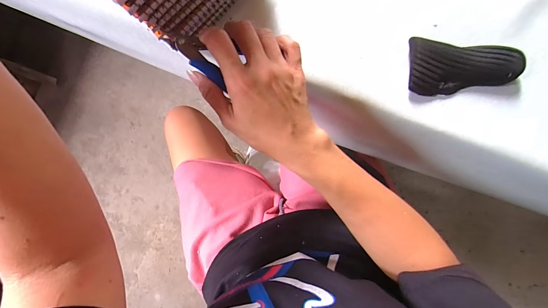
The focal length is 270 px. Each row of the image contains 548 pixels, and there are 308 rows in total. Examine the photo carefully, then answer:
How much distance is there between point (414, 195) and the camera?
114.9cm

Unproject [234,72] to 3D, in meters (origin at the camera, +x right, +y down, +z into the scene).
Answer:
(-0.031, -0.064, 0.212)

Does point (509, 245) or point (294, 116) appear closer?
point (294, 116)

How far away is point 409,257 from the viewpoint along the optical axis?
0.824 ft

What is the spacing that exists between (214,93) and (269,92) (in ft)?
0.18

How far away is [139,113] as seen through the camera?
3.538ft

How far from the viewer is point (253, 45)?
0.728ft

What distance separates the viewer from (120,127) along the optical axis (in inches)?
42.81

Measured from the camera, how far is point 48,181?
182 millimetres

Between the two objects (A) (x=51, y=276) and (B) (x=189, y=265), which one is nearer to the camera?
(A) (x=51, y=276)

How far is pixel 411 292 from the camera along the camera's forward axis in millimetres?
235

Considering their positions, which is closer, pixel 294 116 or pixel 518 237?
pixel 294 116

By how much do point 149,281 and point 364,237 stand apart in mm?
1106

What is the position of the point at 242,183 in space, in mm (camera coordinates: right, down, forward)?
(-54, 52, 469)

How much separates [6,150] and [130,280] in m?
1.13

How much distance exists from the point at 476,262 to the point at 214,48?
1.45 m

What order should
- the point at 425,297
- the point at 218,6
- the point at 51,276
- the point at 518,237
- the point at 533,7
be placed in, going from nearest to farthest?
the point at 51,276, the point at 425,297, the point at 218,6, the point at 533,7, the point at 518,237

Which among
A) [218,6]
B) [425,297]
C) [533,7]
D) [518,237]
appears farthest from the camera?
[518,237]

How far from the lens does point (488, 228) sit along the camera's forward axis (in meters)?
1.10

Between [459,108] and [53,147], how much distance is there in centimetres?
37.7

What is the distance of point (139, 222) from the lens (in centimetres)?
109.2

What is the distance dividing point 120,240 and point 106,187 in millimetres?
223

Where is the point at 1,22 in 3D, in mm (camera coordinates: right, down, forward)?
(-1005, -486, 990)
